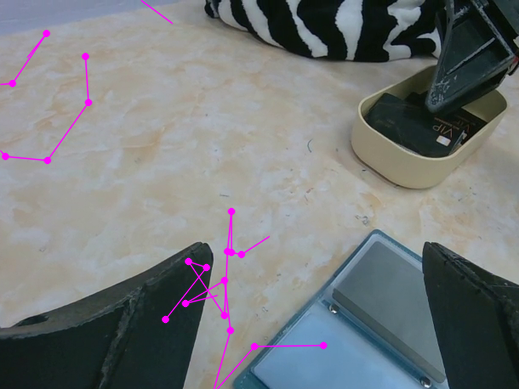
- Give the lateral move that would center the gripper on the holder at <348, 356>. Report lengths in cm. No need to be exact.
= 2 to the right
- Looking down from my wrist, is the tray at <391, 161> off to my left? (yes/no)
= No
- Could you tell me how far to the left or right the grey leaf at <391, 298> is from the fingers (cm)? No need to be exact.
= 5 to the right
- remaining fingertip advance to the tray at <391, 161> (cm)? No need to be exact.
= 16
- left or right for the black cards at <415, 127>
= right
